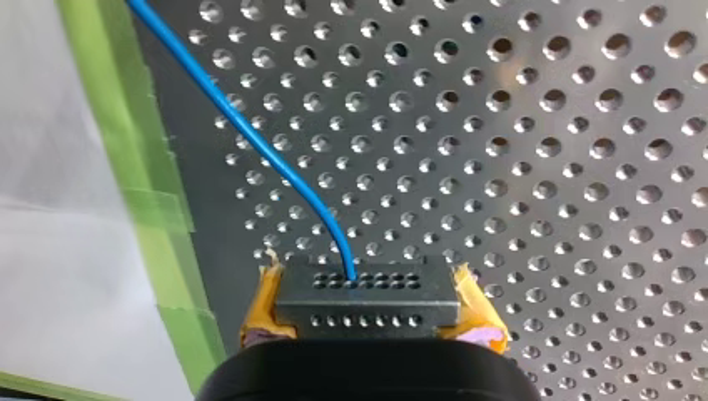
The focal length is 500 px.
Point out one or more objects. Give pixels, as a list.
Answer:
- blue cable (251, 132)

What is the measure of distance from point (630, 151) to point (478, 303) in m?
0.123

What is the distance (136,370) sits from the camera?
1.332 ft

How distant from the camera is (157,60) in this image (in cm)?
23.8

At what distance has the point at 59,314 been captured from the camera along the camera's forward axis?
0.395 meters

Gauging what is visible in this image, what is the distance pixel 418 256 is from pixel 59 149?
21.6cm

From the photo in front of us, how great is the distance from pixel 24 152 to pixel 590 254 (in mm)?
323

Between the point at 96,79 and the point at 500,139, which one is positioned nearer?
the point at 500,139

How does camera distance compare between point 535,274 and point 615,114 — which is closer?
point 615,114

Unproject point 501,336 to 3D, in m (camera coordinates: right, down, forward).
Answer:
(0.033, 0.028, 0.115)

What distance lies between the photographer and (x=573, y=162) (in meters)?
0.211

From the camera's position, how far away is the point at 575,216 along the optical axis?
0.222 m

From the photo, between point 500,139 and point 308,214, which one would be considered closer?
point 500,139

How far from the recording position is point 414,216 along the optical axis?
24.9 centimetres

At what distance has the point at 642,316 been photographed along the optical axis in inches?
9.48

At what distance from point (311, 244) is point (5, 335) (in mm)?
344

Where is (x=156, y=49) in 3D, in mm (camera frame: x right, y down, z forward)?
(-93, -77, 235)

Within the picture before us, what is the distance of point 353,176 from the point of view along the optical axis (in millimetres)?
242
